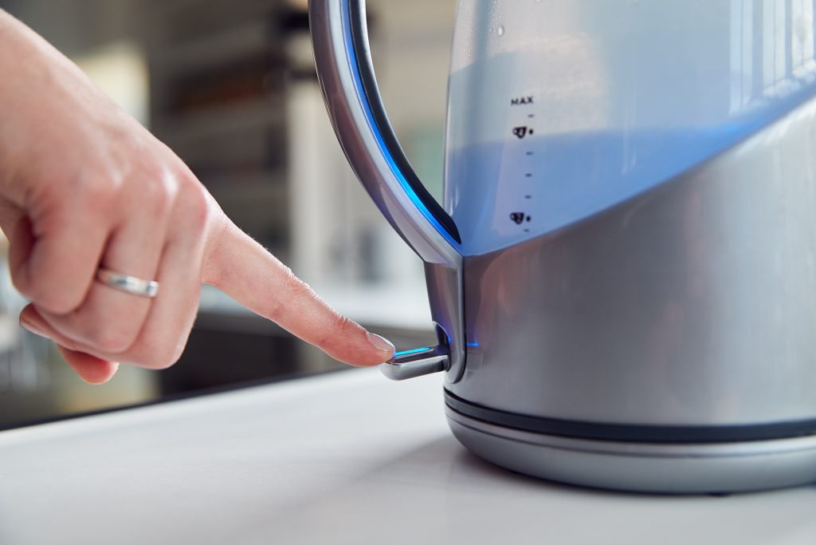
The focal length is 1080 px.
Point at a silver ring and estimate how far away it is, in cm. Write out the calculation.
Pixel: (128, 282)
Edge pixels: (96, 274), (158, 292)
Span in pixels = sqrt((158 - 96)^2 + (292 - 274)^2) = 65 px
Real span ≈ 1.9 cm
Distance from the camera = focal length * real span / span in pixels = 1080 * 1.9 / 65 = 31.6 cm
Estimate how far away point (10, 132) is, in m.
0.314
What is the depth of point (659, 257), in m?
0.337
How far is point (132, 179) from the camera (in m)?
0.320
